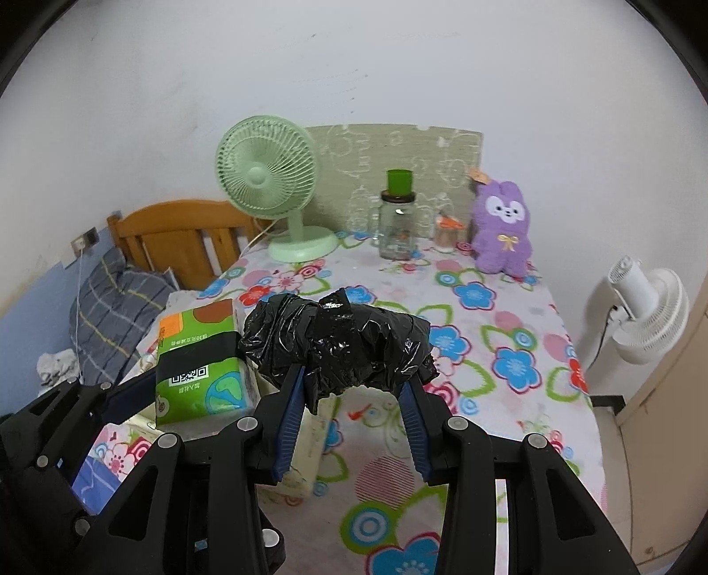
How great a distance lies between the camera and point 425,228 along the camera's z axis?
660 mm

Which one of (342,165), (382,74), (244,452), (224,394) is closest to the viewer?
(244,452)

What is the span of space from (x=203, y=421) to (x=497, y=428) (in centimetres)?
29.8

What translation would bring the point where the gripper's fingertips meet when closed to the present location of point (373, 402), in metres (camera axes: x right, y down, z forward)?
(0.024, 0.081, 0.179)

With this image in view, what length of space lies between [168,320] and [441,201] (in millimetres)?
629

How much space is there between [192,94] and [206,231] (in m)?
0.480

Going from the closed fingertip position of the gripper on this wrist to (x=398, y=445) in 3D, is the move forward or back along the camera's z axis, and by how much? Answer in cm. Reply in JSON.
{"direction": "forward", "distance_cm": 13.1}

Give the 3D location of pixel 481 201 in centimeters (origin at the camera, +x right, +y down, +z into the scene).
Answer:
(28.2, -22.2, 51.9)

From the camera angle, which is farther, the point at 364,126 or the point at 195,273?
the point at 195,273

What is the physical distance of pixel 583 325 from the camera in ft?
2.177

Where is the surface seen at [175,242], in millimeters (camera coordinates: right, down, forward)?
(-672, -230, 864)

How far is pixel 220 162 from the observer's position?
44.4cm

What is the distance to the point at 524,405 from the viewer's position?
277 millimetres

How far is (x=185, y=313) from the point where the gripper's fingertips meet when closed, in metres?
0.106

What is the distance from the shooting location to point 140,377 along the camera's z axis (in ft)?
0.361

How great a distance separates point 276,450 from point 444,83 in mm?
678

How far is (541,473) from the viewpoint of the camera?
0.164ft

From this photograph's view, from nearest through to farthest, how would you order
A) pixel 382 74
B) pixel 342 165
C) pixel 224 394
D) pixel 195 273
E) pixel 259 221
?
pixel 224 394
pixel 382 74
pixel 342 165
pixel 259 221
pixel 195 273

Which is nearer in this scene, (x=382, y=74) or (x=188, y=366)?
(x=188, y=366)

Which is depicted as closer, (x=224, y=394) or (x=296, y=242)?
(x=224, y=394)

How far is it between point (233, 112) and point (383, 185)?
1.560 ft

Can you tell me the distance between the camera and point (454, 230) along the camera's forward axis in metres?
0.559

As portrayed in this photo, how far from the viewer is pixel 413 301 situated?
0.460 m

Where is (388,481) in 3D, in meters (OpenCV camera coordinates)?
(0.036, 0.177, 0.228)

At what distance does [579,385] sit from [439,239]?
43.0cm

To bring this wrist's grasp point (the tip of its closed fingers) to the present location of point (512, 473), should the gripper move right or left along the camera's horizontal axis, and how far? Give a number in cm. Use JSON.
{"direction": "right", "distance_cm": 4.9}

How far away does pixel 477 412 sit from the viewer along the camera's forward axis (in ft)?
0.919
